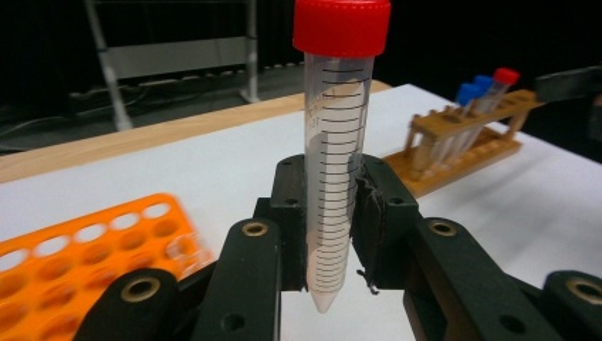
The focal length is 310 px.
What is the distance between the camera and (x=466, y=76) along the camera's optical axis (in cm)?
103.8

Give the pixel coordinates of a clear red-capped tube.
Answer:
(337, 149)

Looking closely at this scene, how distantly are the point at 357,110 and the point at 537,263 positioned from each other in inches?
12.51

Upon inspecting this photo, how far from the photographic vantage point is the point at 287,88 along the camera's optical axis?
7.118 ft

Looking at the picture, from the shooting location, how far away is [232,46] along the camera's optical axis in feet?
5.707

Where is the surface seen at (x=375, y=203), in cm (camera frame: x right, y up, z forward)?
(1.9, -0.8, 7.8)

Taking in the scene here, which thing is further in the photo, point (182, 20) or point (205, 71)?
point (205, 71)

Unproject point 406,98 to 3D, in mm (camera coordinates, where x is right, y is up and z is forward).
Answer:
(207, 139, 596)

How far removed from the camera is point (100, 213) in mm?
228

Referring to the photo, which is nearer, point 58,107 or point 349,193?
point 349,193

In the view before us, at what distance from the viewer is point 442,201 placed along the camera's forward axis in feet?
1.151

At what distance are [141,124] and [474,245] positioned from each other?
180.0cm

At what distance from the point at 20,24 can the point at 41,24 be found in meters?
0.095

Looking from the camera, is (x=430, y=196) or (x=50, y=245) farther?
(x=430, y=196)

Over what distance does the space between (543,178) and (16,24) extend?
1744 mm

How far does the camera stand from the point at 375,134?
1.533 feet

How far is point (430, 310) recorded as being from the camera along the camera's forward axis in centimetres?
6.8

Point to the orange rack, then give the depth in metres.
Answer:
(78,267), 0.193 metres

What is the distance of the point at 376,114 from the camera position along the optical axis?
524 mm
